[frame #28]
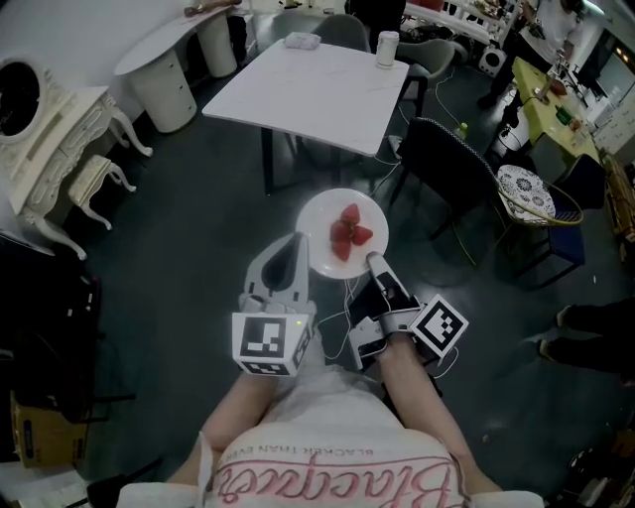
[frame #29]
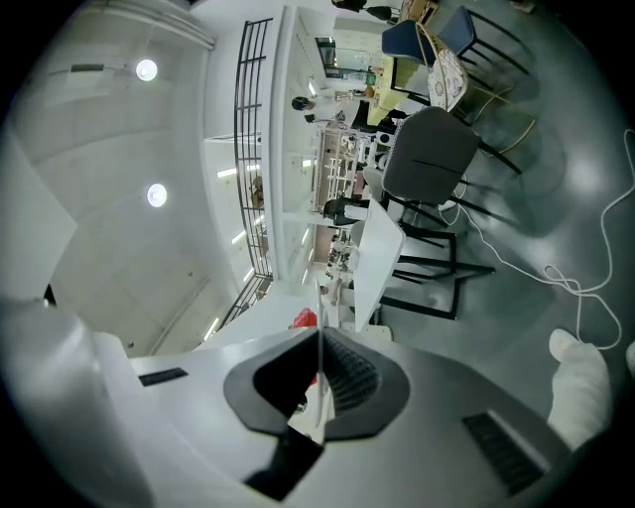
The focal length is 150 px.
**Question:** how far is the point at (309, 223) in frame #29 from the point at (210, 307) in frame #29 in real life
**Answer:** Around 5.76 m

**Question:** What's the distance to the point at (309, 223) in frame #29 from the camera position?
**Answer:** Around 3.68 m

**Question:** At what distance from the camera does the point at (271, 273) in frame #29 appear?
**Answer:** Around 4.93 m

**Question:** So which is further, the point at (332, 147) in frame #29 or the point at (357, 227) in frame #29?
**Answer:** The point at (332, 147) in frame #29

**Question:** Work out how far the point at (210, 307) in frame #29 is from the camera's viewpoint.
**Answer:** Around 5.45 m

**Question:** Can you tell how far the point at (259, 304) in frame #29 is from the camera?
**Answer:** Around 2.61 m

